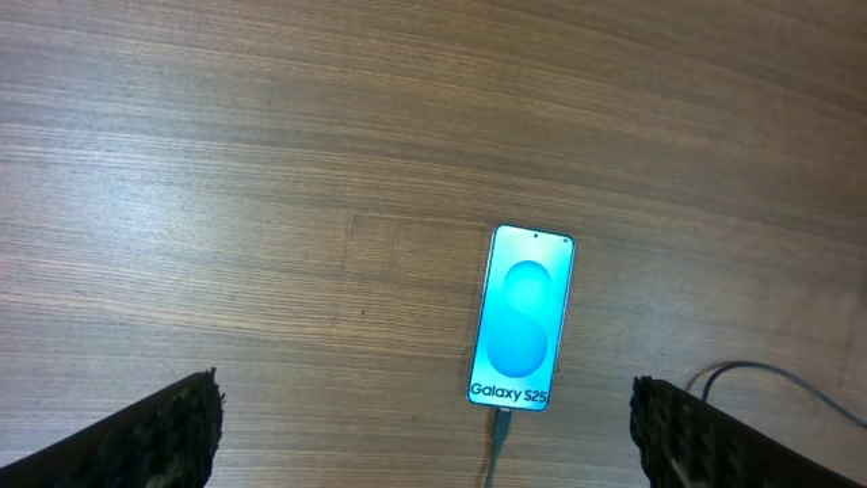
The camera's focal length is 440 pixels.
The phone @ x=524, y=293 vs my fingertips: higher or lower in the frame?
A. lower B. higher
B.
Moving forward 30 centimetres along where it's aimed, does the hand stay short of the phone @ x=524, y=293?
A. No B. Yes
A.
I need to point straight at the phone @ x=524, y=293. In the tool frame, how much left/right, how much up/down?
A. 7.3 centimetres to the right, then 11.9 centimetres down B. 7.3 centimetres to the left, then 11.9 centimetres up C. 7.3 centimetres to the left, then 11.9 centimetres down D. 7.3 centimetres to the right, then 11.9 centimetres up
A.
